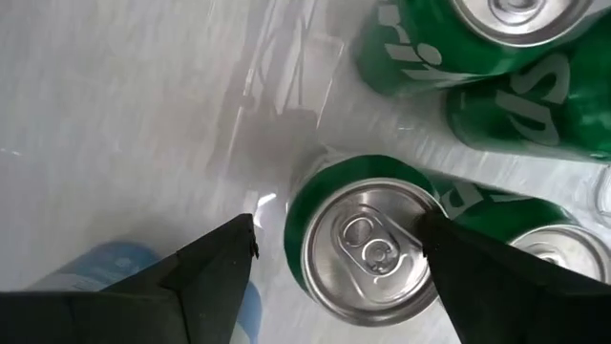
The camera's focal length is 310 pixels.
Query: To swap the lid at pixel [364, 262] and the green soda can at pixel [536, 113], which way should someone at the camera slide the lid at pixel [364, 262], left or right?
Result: Right
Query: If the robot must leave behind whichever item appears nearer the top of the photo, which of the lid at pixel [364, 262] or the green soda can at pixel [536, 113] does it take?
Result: The lid
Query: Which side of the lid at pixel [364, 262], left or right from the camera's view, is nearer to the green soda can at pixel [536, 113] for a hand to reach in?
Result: Right
